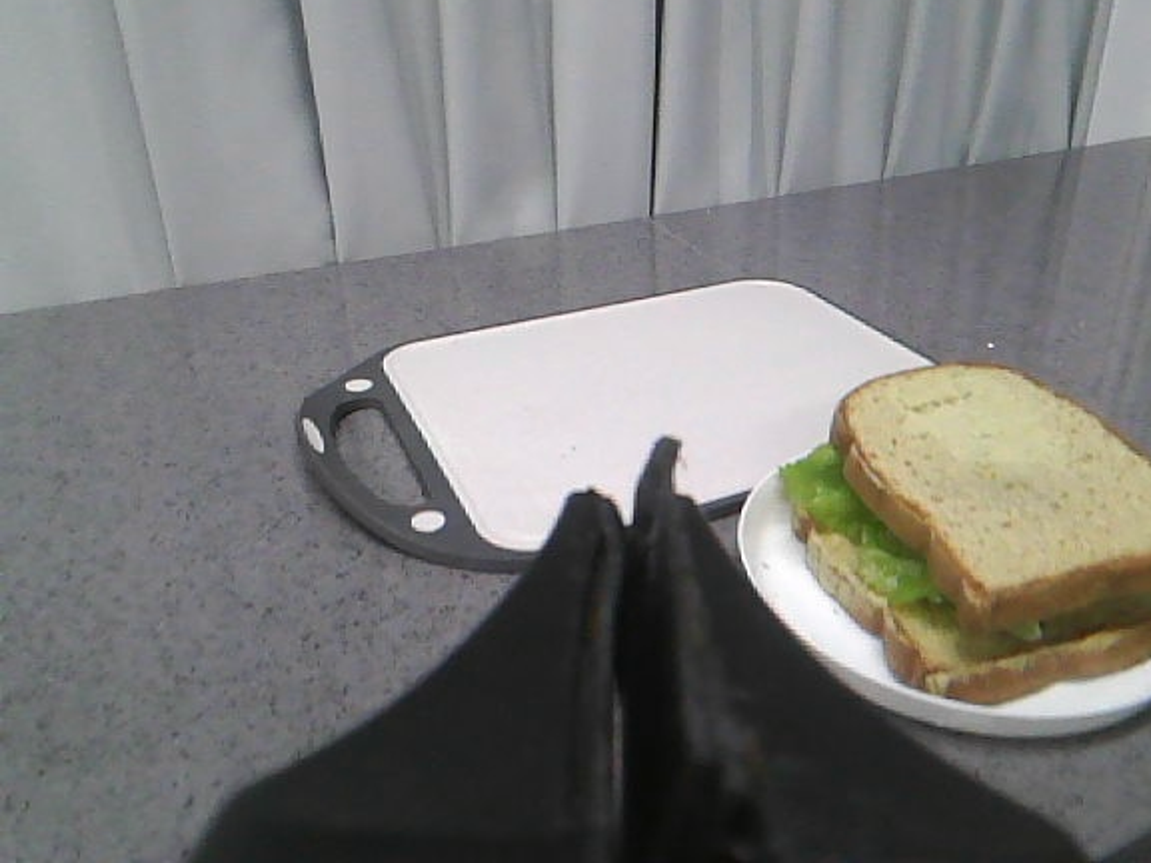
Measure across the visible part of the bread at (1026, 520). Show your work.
Real size: about 13.4 cm
Opposite edges: (850, 393), (1131, 595)
Size in pixels = sqrt((1131 - 850)^2 + (595 - 393)^2) = 346 px
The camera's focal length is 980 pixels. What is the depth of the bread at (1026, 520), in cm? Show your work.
Depth = focal length * real size / size in pixels = 980 * 13.4 / 346 = 38.0 cm
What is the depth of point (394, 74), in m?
0.724
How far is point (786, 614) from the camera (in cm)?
39.4
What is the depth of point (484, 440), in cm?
51.0
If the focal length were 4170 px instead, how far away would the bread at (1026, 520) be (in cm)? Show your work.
Depth = focal length * real size / size in pixels = 4170 * 13.4 / 346 = 161.5 cm
